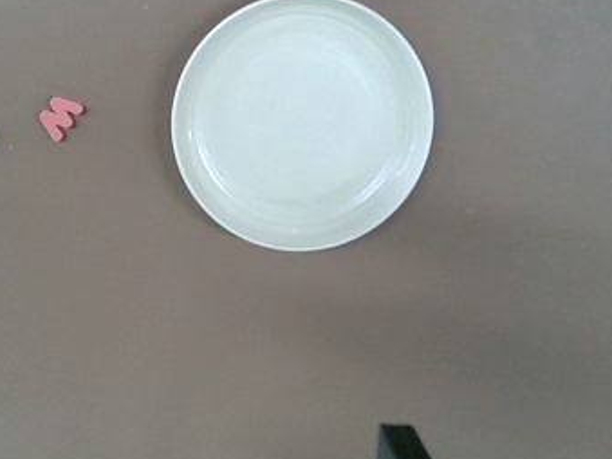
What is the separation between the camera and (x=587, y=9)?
0.55 meters

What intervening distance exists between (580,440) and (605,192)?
0.23 meters

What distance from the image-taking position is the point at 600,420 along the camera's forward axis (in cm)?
65.5

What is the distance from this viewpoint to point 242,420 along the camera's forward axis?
24.70 inches

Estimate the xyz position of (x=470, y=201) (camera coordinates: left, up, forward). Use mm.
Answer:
(-131, 24, 584)

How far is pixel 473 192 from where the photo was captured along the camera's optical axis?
58.3 centimetres

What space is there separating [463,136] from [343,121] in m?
0.10

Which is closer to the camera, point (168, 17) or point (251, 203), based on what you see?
point (168, 17)

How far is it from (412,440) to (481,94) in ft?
1.50

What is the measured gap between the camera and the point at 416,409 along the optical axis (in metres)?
0.64

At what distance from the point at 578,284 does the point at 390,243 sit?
163mm

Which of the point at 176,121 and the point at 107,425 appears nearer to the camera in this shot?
the point at 176,121

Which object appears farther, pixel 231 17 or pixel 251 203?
pixel 251 203

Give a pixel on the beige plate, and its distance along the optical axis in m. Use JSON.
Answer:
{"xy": [300, 120], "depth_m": 0.547}

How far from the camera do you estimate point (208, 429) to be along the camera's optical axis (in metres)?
0.63

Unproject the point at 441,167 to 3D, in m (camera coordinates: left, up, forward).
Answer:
(-0.107, 0.051, 0.574)

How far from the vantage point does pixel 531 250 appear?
1.975 feet

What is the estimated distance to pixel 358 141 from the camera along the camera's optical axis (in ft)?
1.82
